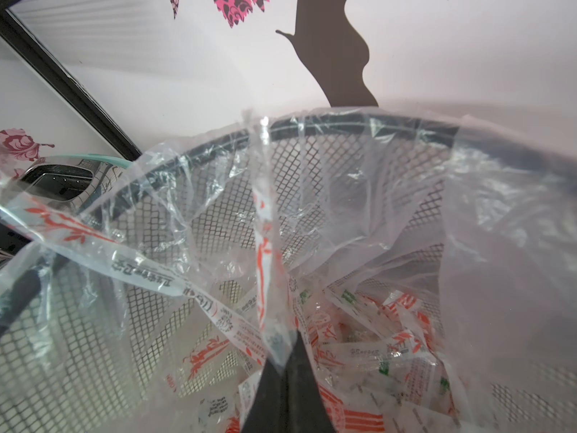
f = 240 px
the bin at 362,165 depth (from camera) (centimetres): 11.6
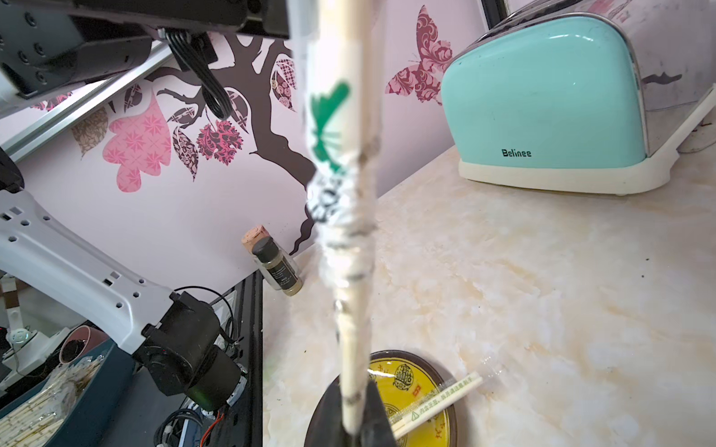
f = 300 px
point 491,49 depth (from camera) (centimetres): 37.7
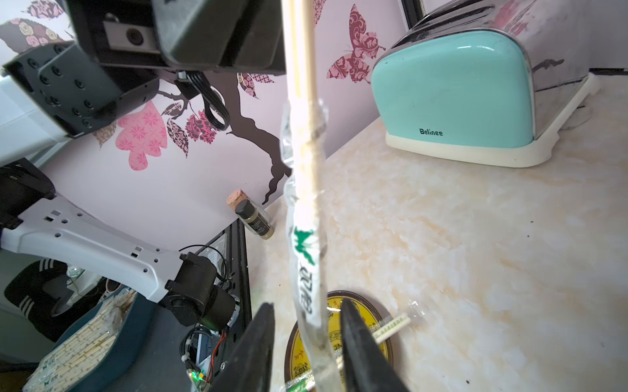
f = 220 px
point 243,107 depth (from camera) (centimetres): 59.8
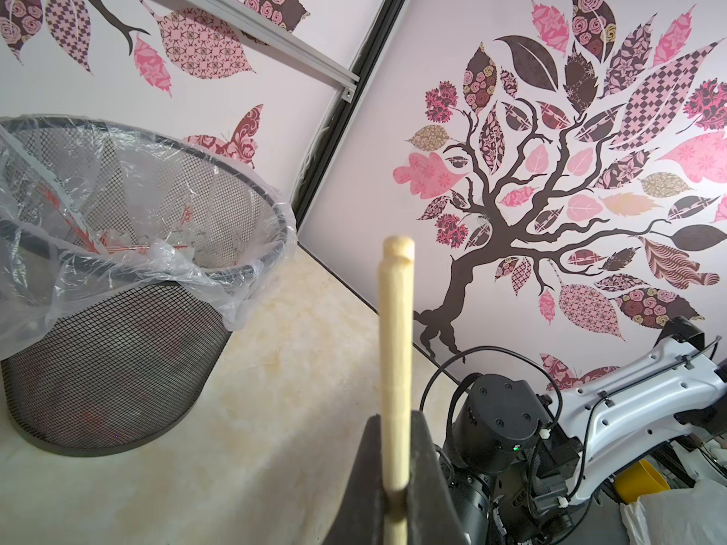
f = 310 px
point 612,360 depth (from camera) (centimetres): 67.0
